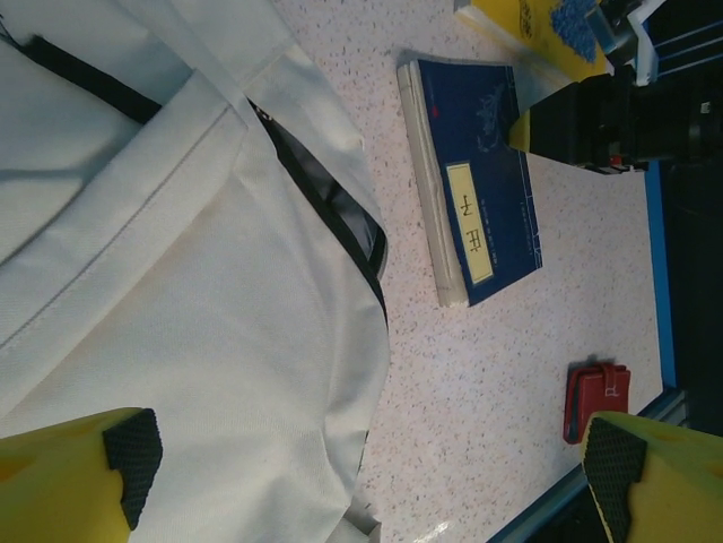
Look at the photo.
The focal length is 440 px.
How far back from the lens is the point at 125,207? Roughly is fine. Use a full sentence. The depth of the point at 125,207 is 0.17 m.
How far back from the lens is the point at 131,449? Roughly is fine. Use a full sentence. The depth of the point at 131,449 is 0.08 m.
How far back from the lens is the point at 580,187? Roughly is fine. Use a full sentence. The depth of the point at 580,187 is 0.47 m.
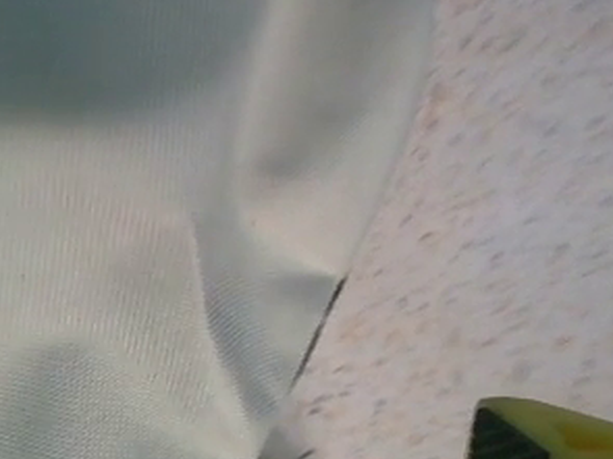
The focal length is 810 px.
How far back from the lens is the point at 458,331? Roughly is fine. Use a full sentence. The depth of the point at 458,331 is 0.26 m.
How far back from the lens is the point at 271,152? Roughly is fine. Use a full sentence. The depth of the point at 271,152 is 0.16 m.
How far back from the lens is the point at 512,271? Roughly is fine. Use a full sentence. The depth of the point at 512,271 is 0.26 m.
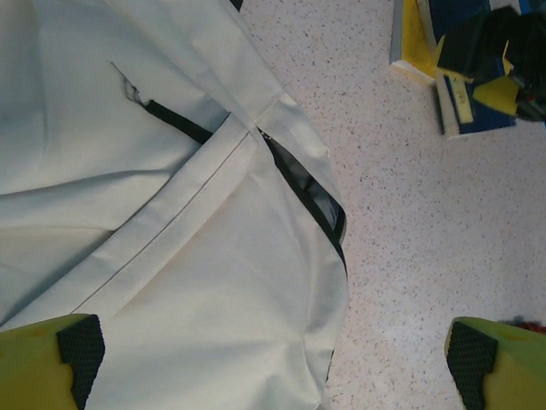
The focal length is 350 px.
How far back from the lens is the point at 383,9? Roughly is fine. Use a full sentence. The depth of the point at 383,9 is 0.43 m.
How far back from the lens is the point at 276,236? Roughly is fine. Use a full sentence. The depth of the point at 276,236 is 0.28 m.
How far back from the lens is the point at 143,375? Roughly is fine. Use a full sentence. The depth of the point at 143,375 is 0.23 m.
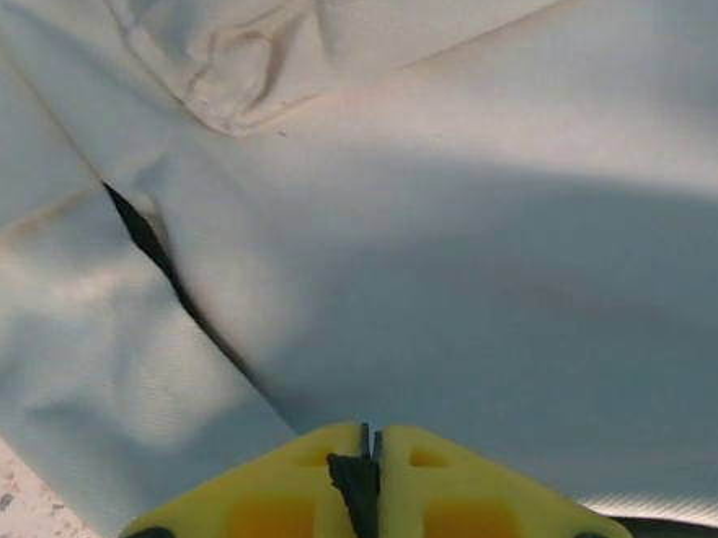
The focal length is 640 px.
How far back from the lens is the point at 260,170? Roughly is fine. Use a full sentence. The depth of the point at 260,170 is 0.16 m.
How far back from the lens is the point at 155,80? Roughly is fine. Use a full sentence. The depth of the point at 155,80 is 0.16 m.
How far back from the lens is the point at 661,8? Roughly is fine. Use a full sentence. The depth of the point at 661,8 is 0.19 m.
